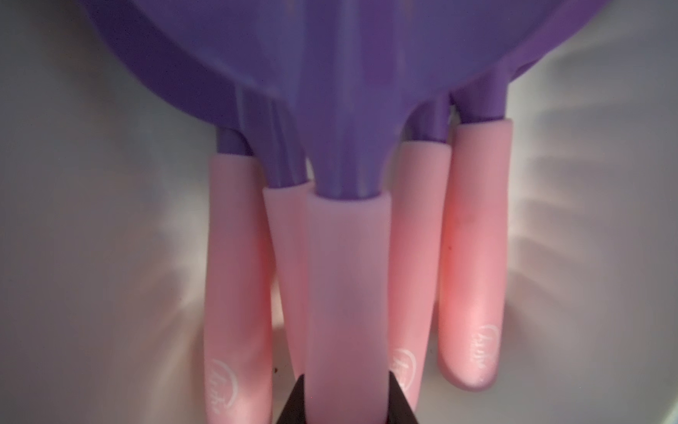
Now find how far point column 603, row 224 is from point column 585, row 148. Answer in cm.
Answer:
I get 2.5 centimetres.
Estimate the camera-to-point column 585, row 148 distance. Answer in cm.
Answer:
That's 8.7 centimetres.
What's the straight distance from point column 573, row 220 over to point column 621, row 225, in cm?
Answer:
Best guess: 1.3 centimetres.
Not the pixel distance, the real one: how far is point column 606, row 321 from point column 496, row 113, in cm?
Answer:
Somewhere around 7.4 centimetres.
